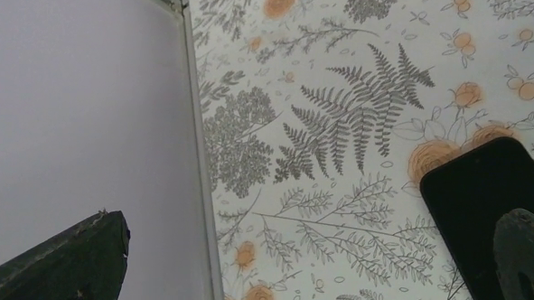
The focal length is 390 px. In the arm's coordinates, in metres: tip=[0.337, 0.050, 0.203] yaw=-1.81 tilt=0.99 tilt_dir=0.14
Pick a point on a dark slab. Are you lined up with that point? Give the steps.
Dark slab: pixel (482, 206)
Where the gripper would land if lowered straight down: (462, 261)
Offset right in the image: about 0.017 m
Offset up in the image: about 0.030 m
Image right, in the arm's axes = (cos(yaw), sin(yaw)) = (cos(-1.81), sin(-1.81)) = (-0.237, -0.972)
Image up, in the arm's axes = (-sin(yaw), cos(yaw)) = (0.972, -0.237)
Move = offset right * image right + offset up * image up = 0.017 * (-0.237, -0.972) + 0.030 * (0.972, -0.237) = (0.025, -0.024) m
Goal = tip + move = (0.337, 0.050) + (0.025, -0.024) = (0.362, 0.026) m
Distance to move = sqrt(0.025^2 + (-0.024)^2) = 0.035 m
Lined up (within 0.02 m)? 0.035 >= 0.02, so no
